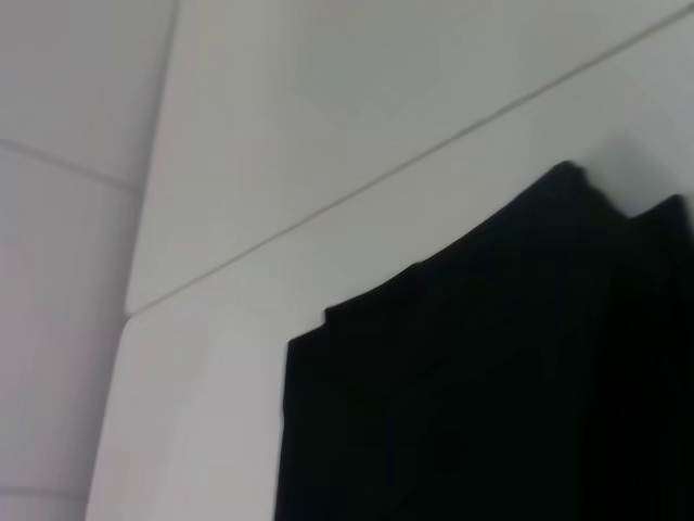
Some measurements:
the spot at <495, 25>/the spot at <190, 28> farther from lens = spot at <190, 28>
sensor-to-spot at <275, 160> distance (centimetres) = 59.2
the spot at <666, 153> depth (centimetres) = 29.0
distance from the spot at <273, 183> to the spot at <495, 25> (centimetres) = 24.9
